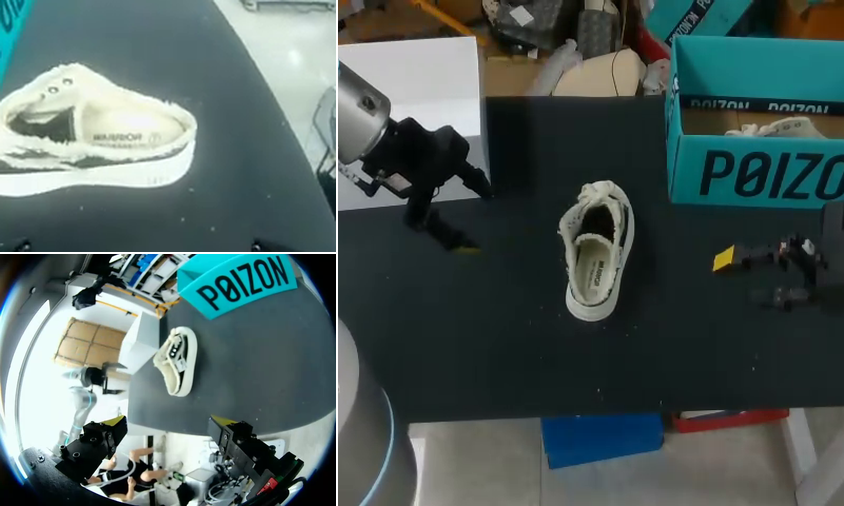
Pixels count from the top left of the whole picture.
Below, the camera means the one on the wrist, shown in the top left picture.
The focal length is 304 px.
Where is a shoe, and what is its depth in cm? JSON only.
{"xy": [79, 143], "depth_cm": 23.4}
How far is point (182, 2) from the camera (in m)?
0.507
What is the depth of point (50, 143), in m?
0.225
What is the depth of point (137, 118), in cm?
30.2
